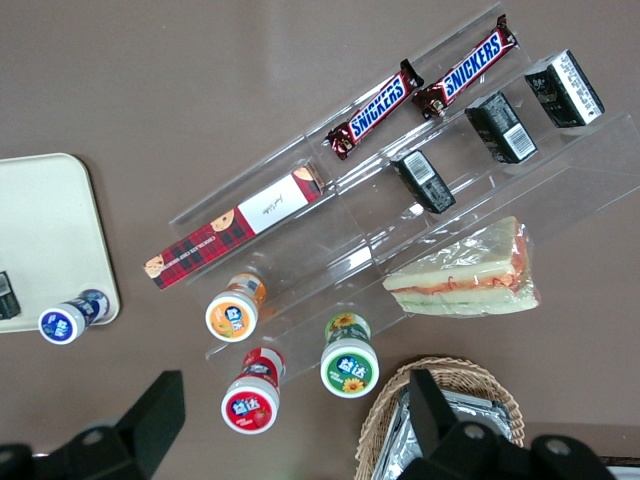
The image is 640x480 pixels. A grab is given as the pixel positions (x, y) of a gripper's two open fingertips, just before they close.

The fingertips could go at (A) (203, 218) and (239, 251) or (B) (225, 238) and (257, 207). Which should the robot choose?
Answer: A

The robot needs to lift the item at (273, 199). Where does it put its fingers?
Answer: [[222, 205], [249, 248]]

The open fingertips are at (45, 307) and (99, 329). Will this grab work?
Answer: Yes

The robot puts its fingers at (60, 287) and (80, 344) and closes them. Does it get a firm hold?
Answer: Yes

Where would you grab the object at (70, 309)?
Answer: [[55, 296], [88, 338]]

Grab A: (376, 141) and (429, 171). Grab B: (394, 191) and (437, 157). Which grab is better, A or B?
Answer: B

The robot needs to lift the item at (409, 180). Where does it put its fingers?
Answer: [[400, 195], [439, 165]]

